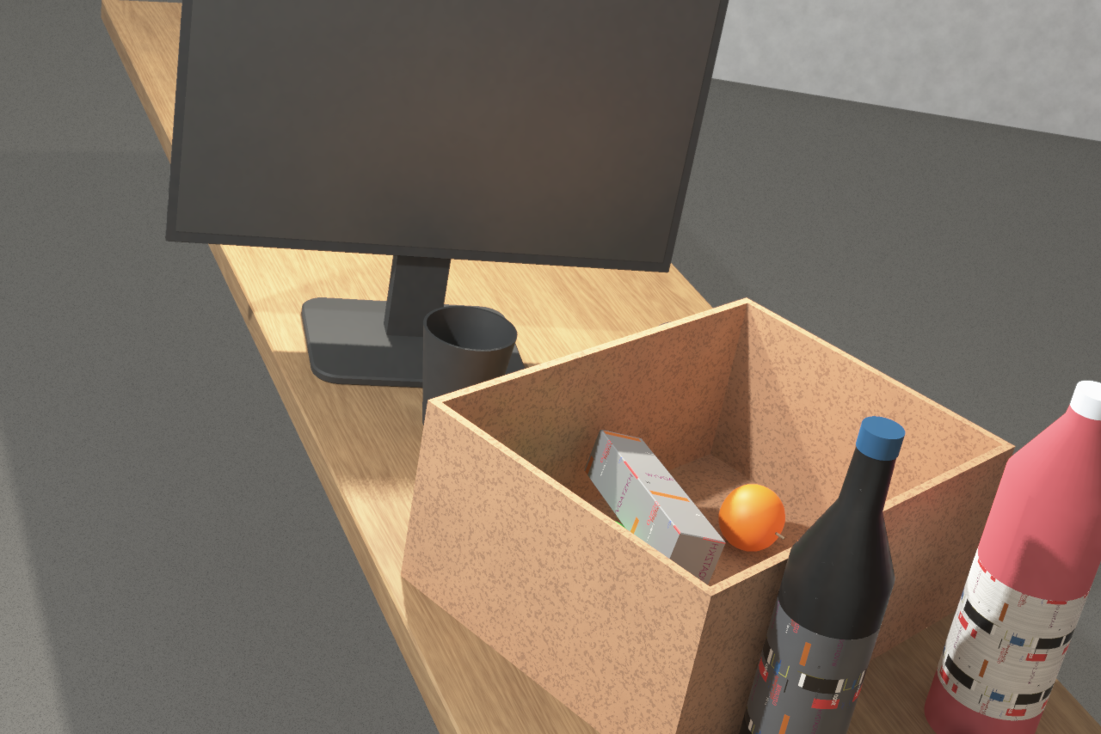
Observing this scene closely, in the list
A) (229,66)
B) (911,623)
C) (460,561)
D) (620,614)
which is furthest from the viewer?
(229,66)

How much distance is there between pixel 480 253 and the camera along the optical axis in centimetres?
177.9

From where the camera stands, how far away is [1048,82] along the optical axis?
4989 mm

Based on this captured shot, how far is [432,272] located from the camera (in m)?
1.789

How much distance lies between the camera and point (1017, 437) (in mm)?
3367

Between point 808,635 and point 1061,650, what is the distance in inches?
9.42

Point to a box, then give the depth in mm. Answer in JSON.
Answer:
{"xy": [653, 503], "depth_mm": 1414}

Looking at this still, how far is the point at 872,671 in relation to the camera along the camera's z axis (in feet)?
4.792

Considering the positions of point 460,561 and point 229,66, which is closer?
point 460,561

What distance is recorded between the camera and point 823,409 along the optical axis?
1.613 metres

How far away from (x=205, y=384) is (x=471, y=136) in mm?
1442

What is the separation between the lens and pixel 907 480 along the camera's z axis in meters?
1.565

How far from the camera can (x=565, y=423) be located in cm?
152.5

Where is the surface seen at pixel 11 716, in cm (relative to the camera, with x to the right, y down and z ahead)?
(-68.3, 44.3, 223.5)

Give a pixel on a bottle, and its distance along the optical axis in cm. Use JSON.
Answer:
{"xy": [830, 602], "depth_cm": 121.9}

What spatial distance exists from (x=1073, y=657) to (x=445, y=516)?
165.2 centimetres

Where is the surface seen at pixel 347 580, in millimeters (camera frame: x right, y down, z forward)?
(-300, 316, 2608)

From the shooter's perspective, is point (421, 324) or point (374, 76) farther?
point (421, 324)

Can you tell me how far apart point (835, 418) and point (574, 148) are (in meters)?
0.379
